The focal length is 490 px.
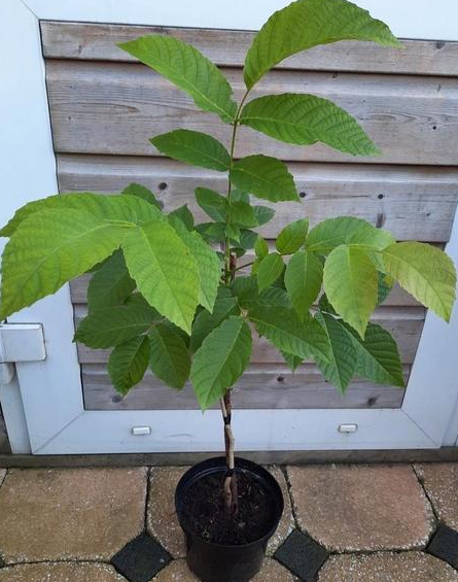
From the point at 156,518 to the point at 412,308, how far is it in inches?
37.1

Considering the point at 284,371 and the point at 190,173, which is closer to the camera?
the point at 190,173

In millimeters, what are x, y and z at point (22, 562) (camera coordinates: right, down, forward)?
(-545, 717, 1284)

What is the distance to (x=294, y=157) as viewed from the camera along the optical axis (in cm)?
116

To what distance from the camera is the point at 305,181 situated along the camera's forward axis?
1.19 meters

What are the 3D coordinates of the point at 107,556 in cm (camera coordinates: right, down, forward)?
(-32, 71, 130)

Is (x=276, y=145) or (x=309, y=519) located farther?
(x=309, y=519)

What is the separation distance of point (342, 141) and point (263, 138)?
54 centimetres

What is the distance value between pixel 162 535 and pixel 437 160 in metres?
1.22

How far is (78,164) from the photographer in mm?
1158

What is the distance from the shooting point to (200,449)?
5.16ft

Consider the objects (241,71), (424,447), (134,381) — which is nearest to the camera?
(134,381)

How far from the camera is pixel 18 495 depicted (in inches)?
57.6

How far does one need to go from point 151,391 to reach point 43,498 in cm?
46

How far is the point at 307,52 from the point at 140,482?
4.18 feet

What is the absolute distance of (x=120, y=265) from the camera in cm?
81

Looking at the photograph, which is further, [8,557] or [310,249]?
[8,557]

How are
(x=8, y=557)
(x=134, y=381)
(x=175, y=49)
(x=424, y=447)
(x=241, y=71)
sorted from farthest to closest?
(x=424, y=447) → (x=8, y=557) → (x=241, y=71) → (x=134, y=381) → (x=175, y=49)

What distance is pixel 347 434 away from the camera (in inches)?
61.6

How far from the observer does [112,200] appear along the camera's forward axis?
55 centimetres

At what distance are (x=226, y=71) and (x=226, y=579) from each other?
3.94 ft

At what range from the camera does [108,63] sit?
1.06 metres

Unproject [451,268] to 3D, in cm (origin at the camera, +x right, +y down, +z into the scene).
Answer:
(24, -2, 53)
